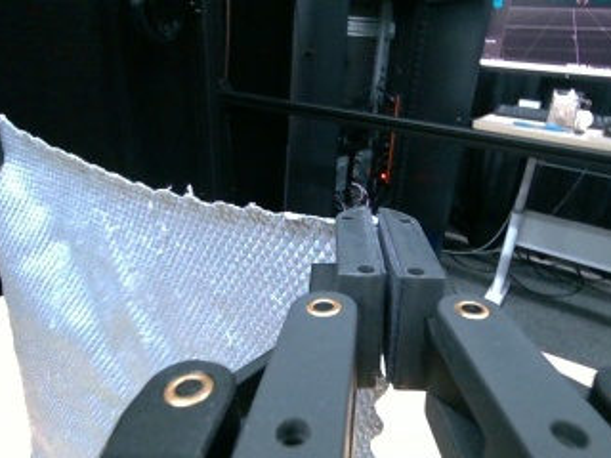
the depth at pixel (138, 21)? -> It's about 45.7 inches away.
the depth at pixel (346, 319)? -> It's about 2.7 inches away.
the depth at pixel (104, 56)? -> It's about 45.9 inches away.
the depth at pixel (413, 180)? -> It's about 74.5 inches away.
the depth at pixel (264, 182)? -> It's about 67.8 inches away.
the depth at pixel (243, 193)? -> It's about 65.6 inches away.
